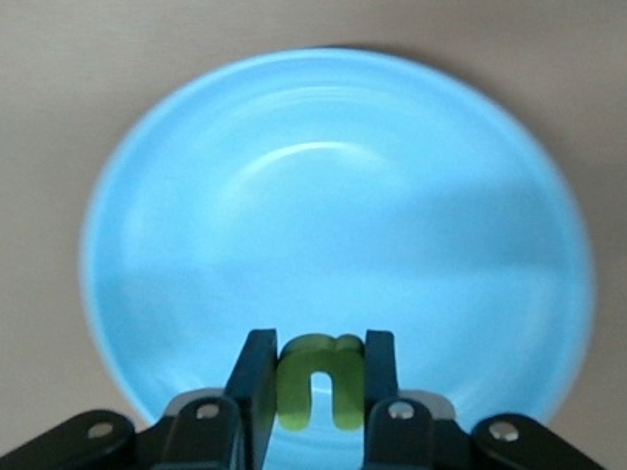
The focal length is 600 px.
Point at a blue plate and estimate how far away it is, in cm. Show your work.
Location: (332, 192)
Endpoints: (86, 230), (586, 242)
Size in the image = sqrt((586 - 86)**2 + (242 - 230)**2) = 500 px
Real size ~ 19.1 cm
Distance from the camera = focal length * real size / size in the image = 600 * 19.1 / 500 = 22.9 cm
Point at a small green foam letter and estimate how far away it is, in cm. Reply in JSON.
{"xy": [308, 354], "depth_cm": 14.8}
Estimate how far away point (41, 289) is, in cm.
27.6
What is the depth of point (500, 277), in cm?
24.9
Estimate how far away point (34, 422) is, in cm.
29.6
